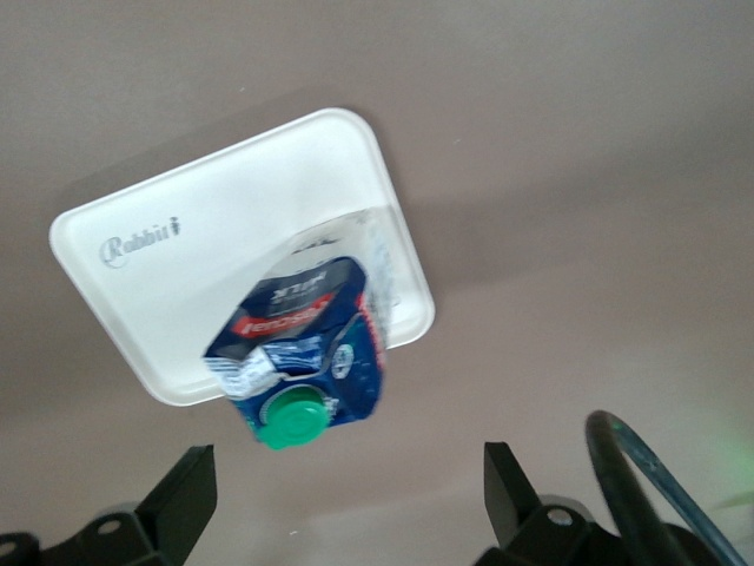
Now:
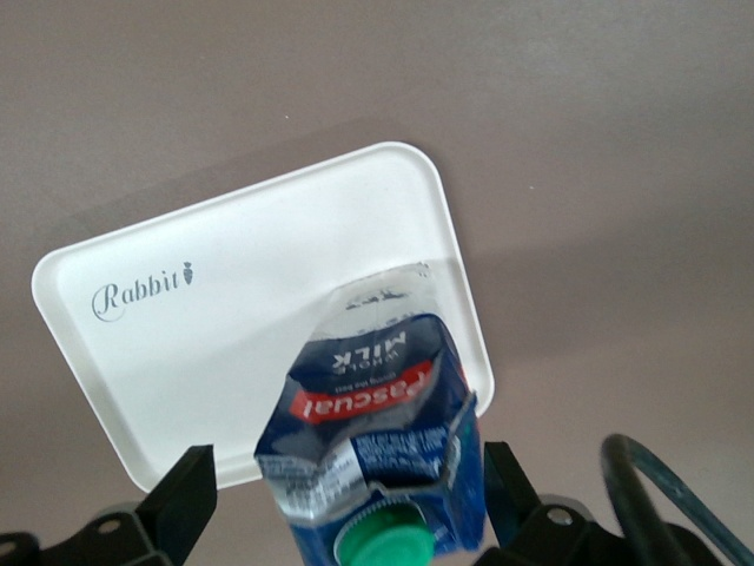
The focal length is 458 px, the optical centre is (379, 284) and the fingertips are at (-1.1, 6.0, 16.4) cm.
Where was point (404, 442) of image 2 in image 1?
[295, 346]
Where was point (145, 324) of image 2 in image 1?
[145, 269]
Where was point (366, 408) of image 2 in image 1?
[285, 326]
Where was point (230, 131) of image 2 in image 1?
[196, 104]
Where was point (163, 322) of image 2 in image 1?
[159, 267]
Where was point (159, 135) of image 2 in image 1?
[137, 110]
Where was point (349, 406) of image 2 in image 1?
[275, 325]
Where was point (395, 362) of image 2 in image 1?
[313, 294]
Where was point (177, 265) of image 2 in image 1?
[166, 220]
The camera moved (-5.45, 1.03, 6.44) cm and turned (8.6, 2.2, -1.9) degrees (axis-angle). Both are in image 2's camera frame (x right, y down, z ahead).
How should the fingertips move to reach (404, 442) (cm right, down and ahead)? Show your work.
Match in image 1: (295, 346)
Lens distortion: small
Corrected for the turn = (295, 346) rotated by (-8.6, -2.2, 1.9) degrees = (270, 416)
Shift in x = 270 - 404 = -134 px
Pixels from centre = 270 - 379 = -109 px
Depth = (focal length * move right - pixels from centre * move ahead) / shift = (458 * (-5.45) - (-109) * 6.44) / (-134) = (-2496.1 - (-701.96)) / (-134) = -1794.14 / (-134) = 13.4 cm
Right of the camera = (x - centre x) * depth / focal length = (404 - 379) * 13.4 / 458 = 0.7 cm
Down from the camera = (y - centre y) * depth / focal length = (442 - 284) * 13.4 / 458 = 4.6 cm
From the fingertips = (right, down, depth) - fingertips = (0.7, 4.6, 13.4) - (-1.1, 6.0, 16.4) = (1.8, -1.4, -3.0) cm
Would closing now pinch that exact spot? maybe
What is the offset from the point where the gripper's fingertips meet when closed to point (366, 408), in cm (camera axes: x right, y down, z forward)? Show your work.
Match in image 1: (285, 326)
Lens distortion: small
Corrected for the turn = (285, 326) rotated by (-8.6, -2.2, 1.9) degrees = (261, 394)
Shift in x = 261 - 366 = -105 px
Pixels from centre = 261 - 379 = -118 px
Depth = (focal length * move right - pixels from centre * move ahead) / shift = (458 * (-5.45) - (-118) * 6.44) / (-105) = (-2496.1 - (-759.92)) / (-105) = -1736.18 / (-105) = 16.5 cm
Right of the camera = (x - centre x) * depth / focal length = (366 - 379) * 16.5 / 458 = -0.5 cm
Down from the camera = (y - centre y) * depth / focal length = (408 - 284) * 16.5 / 458 = 4.5 cm
From the fingertips = (right, down, depth) - fingertips = (-0.5, 4.5, 16.5) - (-1.1, 6.0, 16.4) = (0.6, -1.5, 0.1) cm
Would closing now pinch that exact spot? maybe
